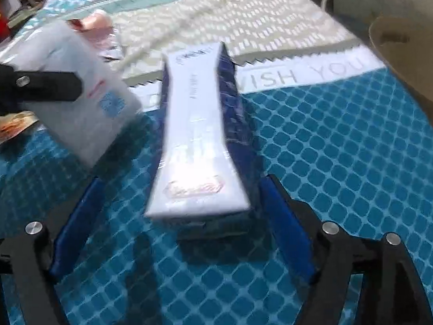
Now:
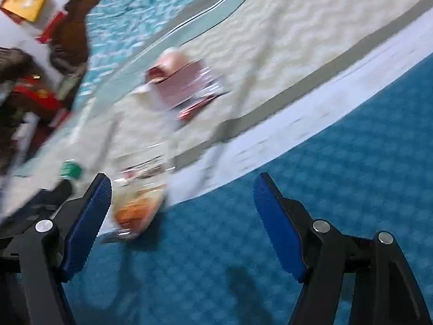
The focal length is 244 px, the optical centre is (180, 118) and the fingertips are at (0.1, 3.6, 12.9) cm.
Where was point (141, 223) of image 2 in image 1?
[10, 134]
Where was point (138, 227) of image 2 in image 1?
[6, 136]
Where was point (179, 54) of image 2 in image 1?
[104, 17]
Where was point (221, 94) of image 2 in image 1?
[116, 59]
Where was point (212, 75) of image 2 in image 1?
[116, 42]
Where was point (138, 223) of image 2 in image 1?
[7, 134]
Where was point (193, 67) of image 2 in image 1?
[107, 30]
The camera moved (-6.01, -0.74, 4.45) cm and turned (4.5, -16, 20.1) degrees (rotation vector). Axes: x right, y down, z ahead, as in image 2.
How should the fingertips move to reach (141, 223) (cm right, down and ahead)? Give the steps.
In image 1: (10, 134)
Lens distortion: too large to triangulate
Estimated depth: about 19.6 cm
Right of the camera: about -3.4 cm
Down from the camera: about 9.0 cm
Offset = (right, down, depth) - fingertips = (-3.4, 9.0, 19.6) - (0.1, 3.6, 12.9) = (-3.5, 5.4, 6.7) cm
Is that point where the fingertips would close? no
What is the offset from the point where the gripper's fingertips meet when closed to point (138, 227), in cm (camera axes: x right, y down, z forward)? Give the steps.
In image 1: (6, 136)
Lens distortion: too large to triangulate
Estimated depth: about 19.2 cm
Right of the camera: about -3.6 cm
Down from the camera: about 9.3 cm
Offset = (right, down, depth) - fingertips = (-3.6, 9.3, 19.2) - (0.1, 3.6, 12.9) = (-3.7, 5.7, 6.3) cm
Is that point where the fingertips would close? no
